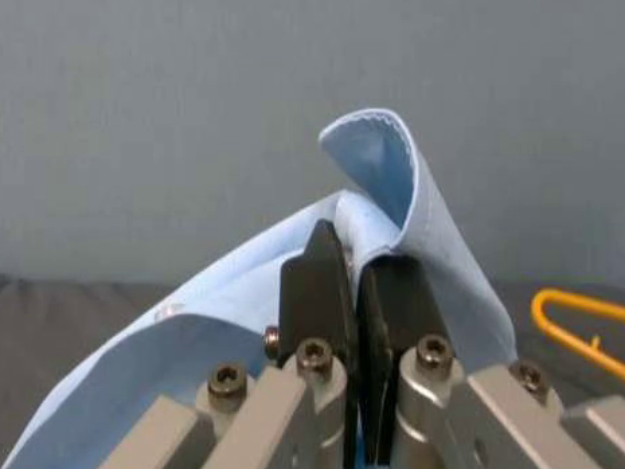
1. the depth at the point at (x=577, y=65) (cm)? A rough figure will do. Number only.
57
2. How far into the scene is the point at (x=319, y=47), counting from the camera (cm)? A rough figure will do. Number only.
52
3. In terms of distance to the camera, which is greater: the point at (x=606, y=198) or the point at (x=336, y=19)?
point at (x=606, y=198)
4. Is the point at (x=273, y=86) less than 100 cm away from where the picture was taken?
Yes
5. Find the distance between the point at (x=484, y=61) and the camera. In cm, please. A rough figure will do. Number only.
55
